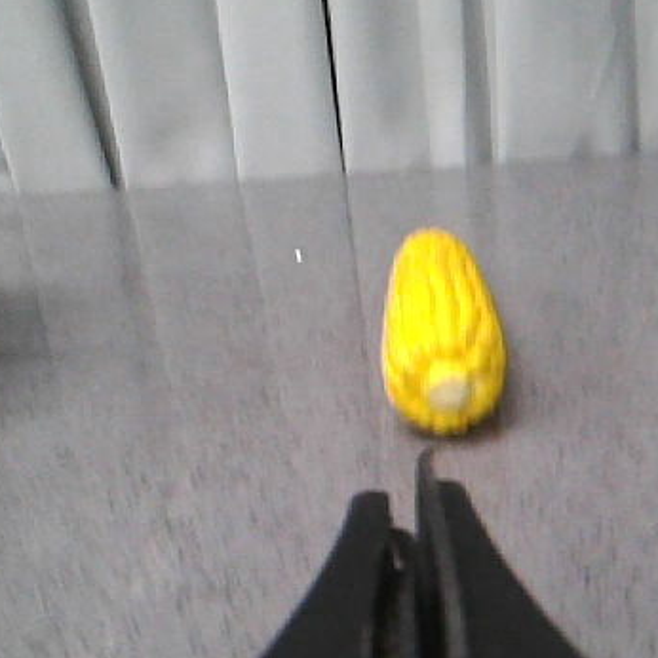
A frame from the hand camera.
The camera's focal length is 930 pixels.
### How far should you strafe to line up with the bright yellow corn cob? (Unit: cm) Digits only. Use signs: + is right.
1.5

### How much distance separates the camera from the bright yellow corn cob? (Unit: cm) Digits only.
36.8

